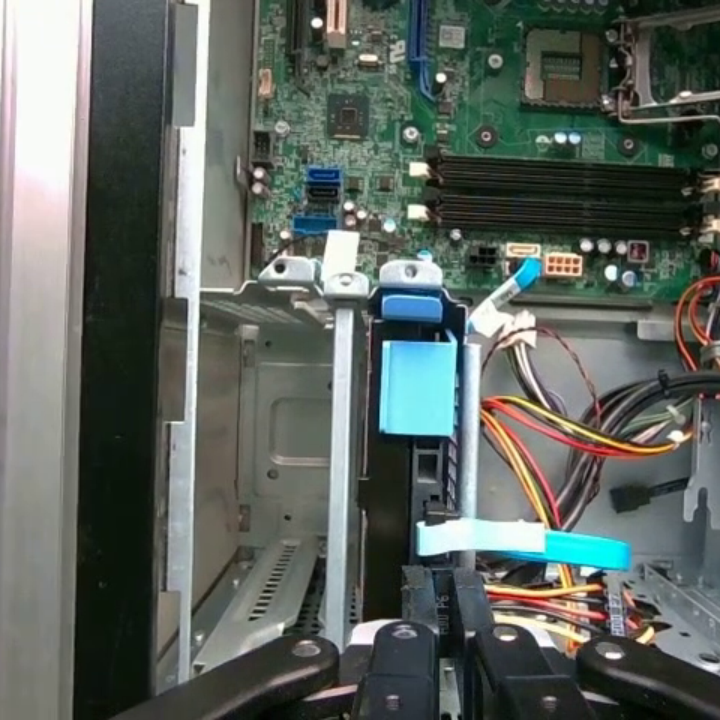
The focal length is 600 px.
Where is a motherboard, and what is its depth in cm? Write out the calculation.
Pixel: (444, 131)
Edges: (252, 151), (719, 151)
Span in the image = 719 − 252 = 467 px
True span ≈ 24.3 cm
Distance from the camera = focal length × true span ÷ span in the image = 600 × 24.3 ÷ 467 = 31.2 cm
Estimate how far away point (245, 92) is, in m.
0.294
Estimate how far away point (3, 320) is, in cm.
31.8
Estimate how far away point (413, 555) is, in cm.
17.0
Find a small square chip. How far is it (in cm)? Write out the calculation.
Pixel: (348, 111)
Edges: (348, 95), (348, 138)
Span in the image = 138 − 95 = 43 px
True span ≈ 2.2 cm
Distance from the camera = focal length × true span ÷ span in the image = 600 × 2.2 ÷ 43 = 30.7 cm
